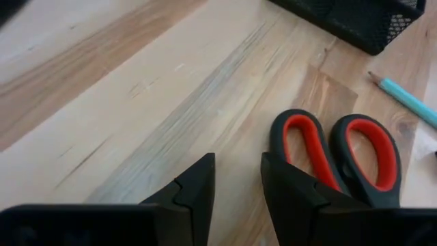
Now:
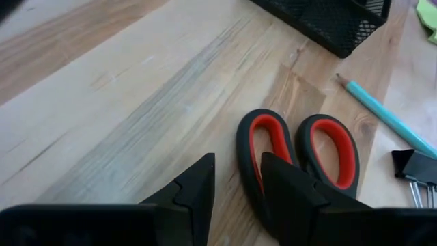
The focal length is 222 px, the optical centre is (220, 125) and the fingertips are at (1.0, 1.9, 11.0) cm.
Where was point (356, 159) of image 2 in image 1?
[397, 160]
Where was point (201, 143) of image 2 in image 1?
[233, 146]
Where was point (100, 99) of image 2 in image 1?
[136, 106]
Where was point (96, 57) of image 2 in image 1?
[131, 67]
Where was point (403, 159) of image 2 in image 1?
out of view
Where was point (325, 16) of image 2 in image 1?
[354, 12]
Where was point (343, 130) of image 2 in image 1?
[381, 130]
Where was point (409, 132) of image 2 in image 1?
out of view
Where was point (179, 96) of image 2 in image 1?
[209, 101]
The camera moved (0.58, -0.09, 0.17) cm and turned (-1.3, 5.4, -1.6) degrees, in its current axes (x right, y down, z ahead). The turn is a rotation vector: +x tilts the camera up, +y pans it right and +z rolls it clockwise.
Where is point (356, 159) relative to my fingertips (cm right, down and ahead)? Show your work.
Same point in image 1: (397, 160)
Lens distortion: small
Without the rotation = (397, 160) rotated by (1.3, -5.4, 1.6) degrees = (364, 157)
Shift in x = 364 - 356 = 8 px, too small to triangulate
Estimated depth ≈ 13.5 cm
Right of the camera = (x - centre x) × depth / focal length = (356 - 220) × 13.5 / 222 = 8.3 cm
Down from the camera = (y - centre y) × depth / focal length = (159 - 125) × 13.5 / 222 = 2.1 cm
Offset = (right, down, depth) - fingertips = (8.3, 2.1, 13.5) - (1.0, 1.9, 11.0) = (7.3, 0.2, 2.5) cm
Between the fingers? no
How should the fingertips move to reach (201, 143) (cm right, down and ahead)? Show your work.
Same point in image 1: (233, 146)
Lens distortion: small
Without the rotation = (233, 146) rotated by (1.3, -5.4, 1.6) degrees = (212, 141)
Shift in x = 212 - 201 = 11 px
Pixels from centre = 212 - 220 = -8 px
Depth = (focal length × move right - pixels from centre × move ahead) / shift = (222 × 0.58 - (-8) × 0.17) / 11 = (128.76 - (-1.36)) / 11 = 130.12 / 11 = 11.8 cm
Right of the camera = (x - centre x) × depth / focal length = (201 - 220) × 11.8 / 222 = -1.0 cm
Down from the camera = (y - centre y) × depth / focal length = (143 - 125) × 11.8 / 222 = 1.0 cm
Offset = (right, down, depth) - fingertips = (-1.0, 1.0, 11.8) - (1.0, 1.9, 11.0) = (-2.0, -0.9, 0.8) cm
Between the fingers? maybe
